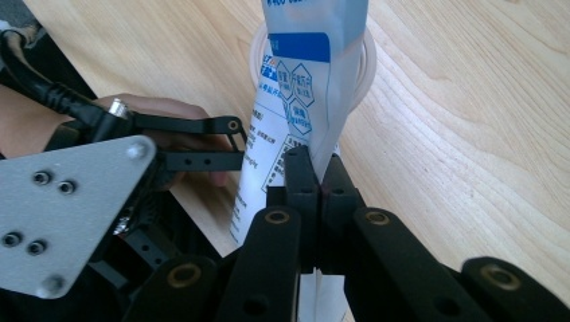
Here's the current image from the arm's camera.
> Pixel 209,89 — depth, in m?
roughly 0.275 m
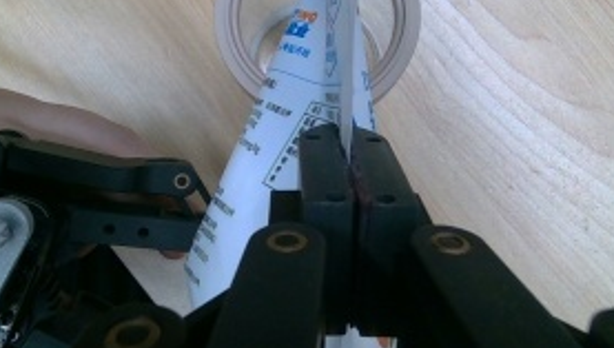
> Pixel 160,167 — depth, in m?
roughly 0.149 m
